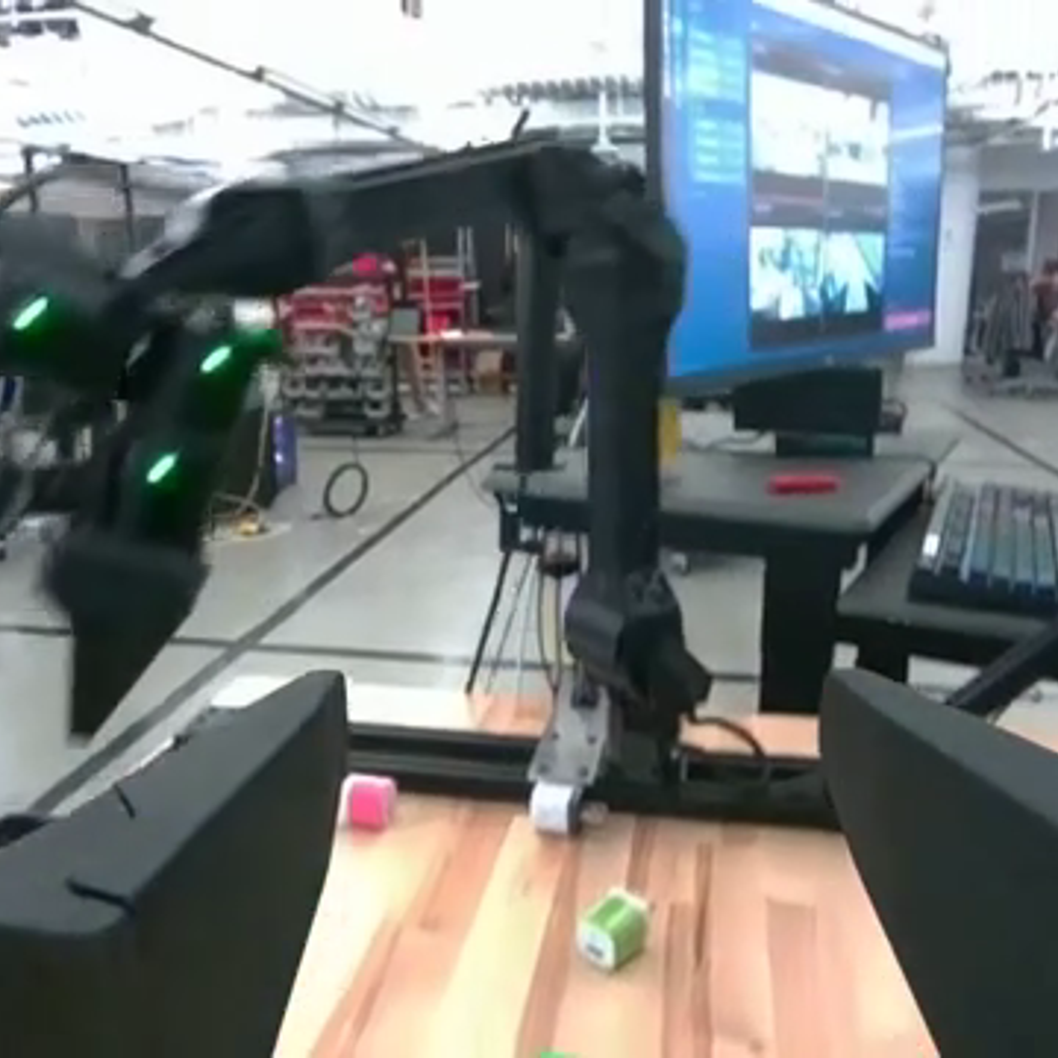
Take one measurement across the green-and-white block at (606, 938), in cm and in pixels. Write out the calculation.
Real size ≈ 4.3 cm
Opposite edges: (587, 958), (641, 904)
Apparent size = sqrt((641 - 587)^2 + (958 - 904)^2) = 76 px
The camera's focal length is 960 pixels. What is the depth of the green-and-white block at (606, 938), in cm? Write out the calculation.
Distance from the camera = focal length * real size / apparent size = 960 * 4.3 / 76 = 54.3 cm
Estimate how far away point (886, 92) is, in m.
1.244
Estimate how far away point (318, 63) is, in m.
5.202
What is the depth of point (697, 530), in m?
1.005
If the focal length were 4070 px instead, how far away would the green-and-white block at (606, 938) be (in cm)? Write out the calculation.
Distance from the camera = focal length * real size / apparent size = 4070 * 4.3 / 76 = 230.3 cm
